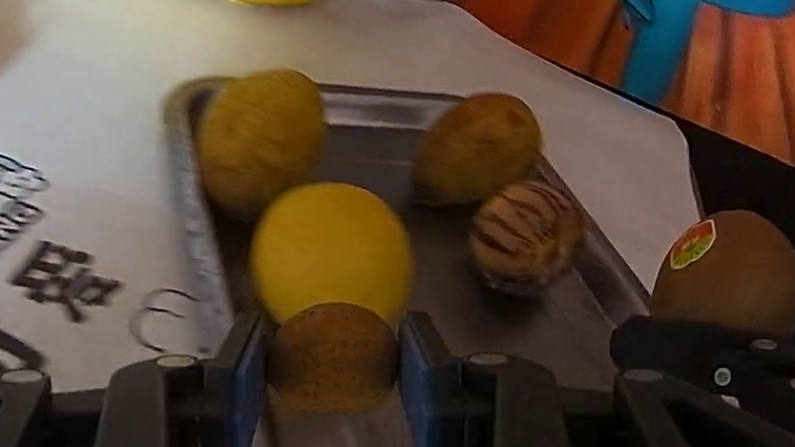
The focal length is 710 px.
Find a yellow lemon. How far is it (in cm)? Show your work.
Pixel: (326, 241)
Endpoints: (251, 249), (411, 256)
Size in the image = √((411 - 251)² + (256 - 249)²) = 160 px
Real size ≈ 5.6 cm
Depth = focal length × real size / size in the image = 710 × 5.6 / 160 = 24.8 cm
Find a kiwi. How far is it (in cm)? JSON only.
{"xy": [735, 275], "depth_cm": 18.2}
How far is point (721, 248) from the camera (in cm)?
19.0
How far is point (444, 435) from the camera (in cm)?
10.2
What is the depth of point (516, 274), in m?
0.285
